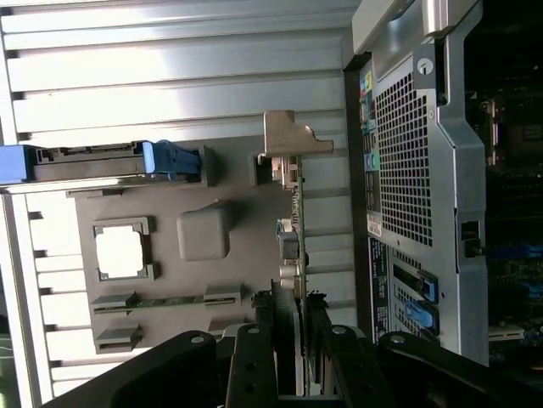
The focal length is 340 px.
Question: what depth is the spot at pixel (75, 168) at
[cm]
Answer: 18.3 centimetres

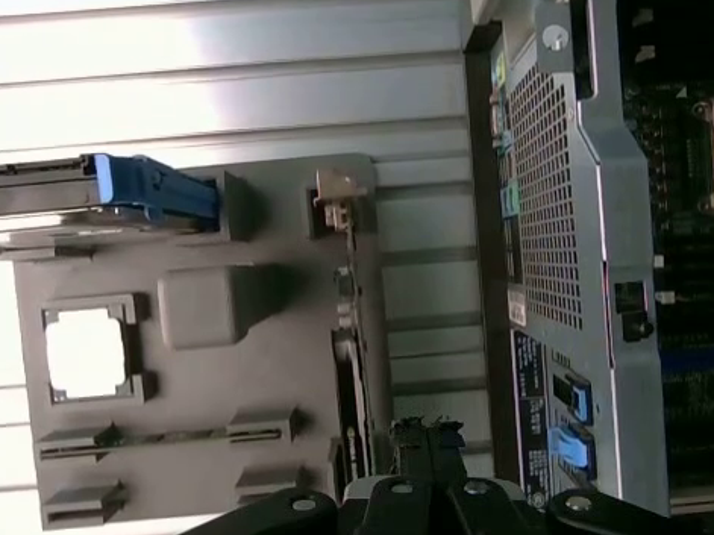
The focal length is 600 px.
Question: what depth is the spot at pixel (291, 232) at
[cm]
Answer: 35.7 centimetres

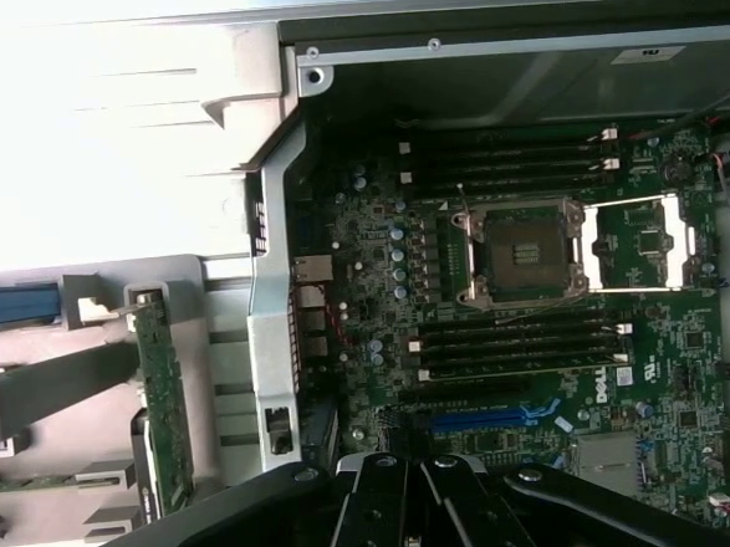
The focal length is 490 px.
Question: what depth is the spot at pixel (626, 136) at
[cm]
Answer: 33.8 centimetres

